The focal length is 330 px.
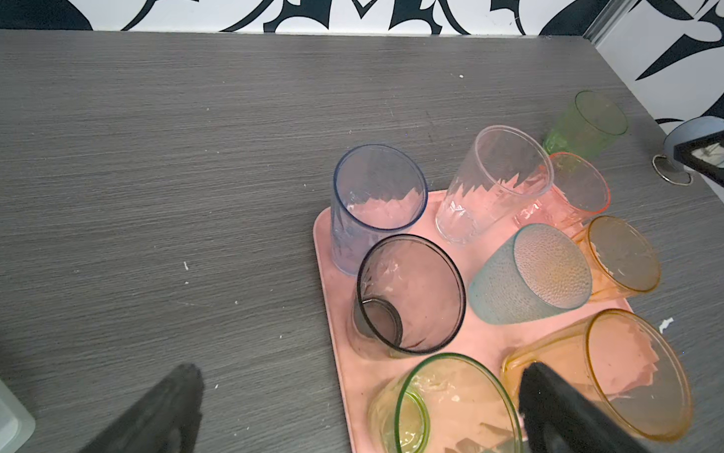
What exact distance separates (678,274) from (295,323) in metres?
0.548

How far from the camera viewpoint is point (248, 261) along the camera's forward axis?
1.244 ft

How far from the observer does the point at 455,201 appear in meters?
0.384

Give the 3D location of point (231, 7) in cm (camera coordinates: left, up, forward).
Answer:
(22.0, 34.6, 52.7)

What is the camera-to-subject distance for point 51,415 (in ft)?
0.963

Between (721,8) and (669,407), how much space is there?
0.730m

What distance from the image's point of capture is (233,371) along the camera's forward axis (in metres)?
0.334

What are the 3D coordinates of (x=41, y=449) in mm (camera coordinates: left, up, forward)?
(260, -167, 285)

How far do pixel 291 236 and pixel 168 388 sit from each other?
32.1 centimetres

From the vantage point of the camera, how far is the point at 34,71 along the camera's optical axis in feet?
1.394

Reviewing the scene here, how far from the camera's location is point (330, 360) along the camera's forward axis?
1.164 ft

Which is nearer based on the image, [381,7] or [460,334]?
[460,334]

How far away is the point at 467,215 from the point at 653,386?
19.8 centimetres

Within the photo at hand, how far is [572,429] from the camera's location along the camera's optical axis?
7.7cm

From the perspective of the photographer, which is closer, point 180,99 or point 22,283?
point 22,283

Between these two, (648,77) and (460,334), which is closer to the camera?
(460,334)

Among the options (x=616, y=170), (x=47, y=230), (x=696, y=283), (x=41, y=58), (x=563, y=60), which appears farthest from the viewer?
(x=563, y=60)

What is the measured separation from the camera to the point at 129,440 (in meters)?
0.071

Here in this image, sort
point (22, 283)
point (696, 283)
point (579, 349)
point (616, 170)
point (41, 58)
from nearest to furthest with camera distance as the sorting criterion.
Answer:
point (579, 349)
point (22, 283)
point (41, 58)
point (696, 283)
point (616, 170)

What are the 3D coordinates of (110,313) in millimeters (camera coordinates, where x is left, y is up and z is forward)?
(247, -78, 332)

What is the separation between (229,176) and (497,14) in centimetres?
63.6

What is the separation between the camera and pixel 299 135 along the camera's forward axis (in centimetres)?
46.8

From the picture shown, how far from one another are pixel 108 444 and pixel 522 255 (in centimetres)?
31.8
